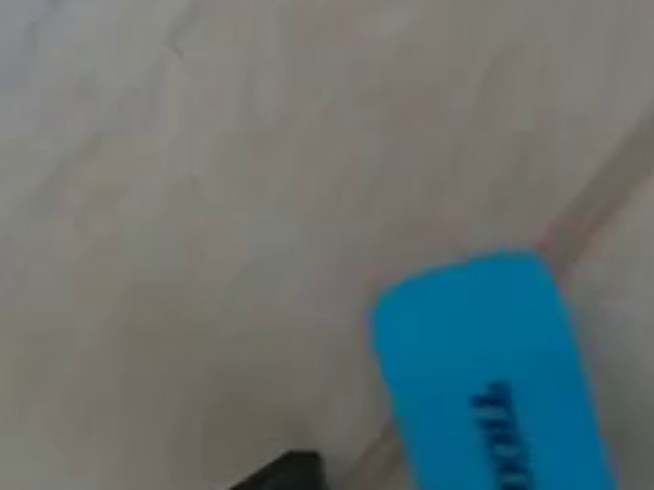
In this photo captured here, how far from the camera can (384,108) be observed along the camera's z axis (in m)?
0.112

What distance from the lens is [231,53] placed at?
11.2 cm

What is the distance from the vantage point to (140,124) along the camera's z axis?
11.4cm

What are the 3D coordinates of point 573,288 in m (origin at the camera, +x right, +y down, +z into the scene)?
(0.032, 0.006, 0.113)

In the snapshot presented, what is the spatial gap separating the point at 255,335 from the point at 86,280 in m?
0.022

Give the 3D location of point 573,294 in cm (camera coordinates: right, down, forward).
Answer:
(3.2, 0.6, 11.3)

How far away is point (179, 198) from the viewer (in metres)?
0.115

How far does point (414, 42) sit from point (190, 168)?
3.2cm

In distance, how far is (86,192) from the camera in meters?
0.115

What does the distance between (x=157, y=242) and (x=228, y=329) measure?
1.4 centimetres

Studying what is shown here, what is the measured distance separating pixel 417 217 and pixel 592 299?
2.5 centimetres

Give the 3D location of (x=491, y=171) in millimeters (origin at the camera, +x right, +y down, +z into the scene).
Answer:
(21, -9, 112)

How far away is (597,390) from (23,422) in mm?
76

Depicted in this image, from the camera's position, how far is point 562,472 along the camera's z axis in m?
0.105

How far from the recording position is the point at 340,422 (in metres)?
0.117

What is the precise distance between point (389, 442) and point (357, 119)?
0.042 meters

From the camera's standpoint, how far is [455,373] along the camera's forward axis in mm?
105

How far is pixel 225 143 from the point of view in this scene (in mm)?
113
